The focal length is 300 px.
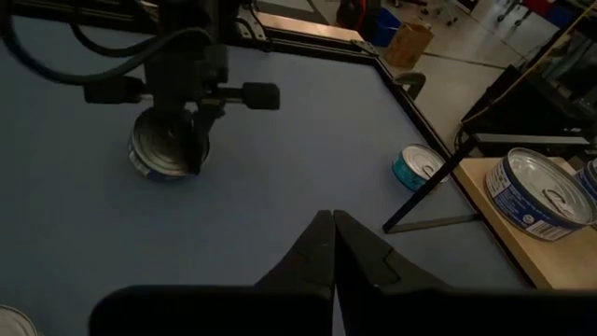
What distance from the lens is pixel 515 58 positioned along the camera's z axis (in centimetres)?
406.3

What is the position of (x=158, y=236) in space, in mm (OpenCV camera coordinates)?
(-147, 69, 313)

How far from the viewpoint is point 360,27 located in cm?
286.4

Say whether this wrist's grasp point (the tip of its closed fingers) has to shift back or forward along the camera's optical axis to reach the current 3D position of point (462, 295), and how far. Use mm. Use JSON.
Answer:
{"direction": "back", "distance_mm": 74}

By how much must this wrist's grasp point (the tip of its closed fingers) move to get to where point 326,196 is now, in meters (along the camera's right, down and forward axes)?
(0.026, 0.018, 0.311)

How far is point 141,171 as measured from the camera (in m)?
0.349

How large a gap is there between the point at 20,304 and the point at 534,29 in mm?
5803

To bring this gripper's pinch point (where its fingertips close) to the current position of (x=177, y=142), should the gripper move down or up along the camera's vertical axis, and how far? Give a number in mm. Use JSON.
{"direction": "up", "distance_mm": 49}

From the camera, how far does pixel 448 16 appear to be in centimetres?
454.5

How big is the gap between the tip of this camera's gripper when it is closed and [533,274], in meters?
0.233

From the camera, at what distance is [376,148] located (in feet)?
1.724

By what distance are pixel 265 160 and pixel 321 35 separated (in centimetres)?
45.7

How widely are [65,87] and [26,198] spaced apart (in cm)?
17.9

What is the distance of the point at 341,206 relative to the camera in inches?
16.41

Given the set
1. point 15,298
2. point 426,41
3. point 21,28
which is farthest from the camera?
point 426,41

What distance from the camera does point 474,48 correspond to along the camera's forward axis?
390.6 centimetres

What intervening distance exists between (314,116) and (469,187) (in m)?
0.297

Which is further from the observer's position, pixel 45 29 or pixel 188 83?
pixel 45 29

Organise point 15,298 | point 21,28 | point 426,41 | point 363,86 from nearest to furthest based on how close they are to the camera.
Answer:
point 15,298, point 21,28, point 363,86, point 426,41

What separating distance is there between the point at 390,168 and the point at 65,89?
1.582 feet

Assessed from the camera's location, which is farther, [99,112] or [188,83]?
[99,112]

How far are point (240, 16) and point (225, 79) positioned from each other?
374mm

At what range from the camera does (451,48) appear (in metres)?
3.627

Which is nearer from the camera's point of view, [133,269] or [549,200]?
[549,200]

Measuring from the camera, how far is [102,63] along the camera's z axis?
0.446 meters

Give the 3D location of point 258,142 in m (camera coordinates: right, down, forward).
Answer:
(-0.061, -0.040, 0.448)

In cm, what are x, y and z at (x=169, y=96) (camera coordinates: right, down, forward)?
(-12.7, -7.1, 29.5)
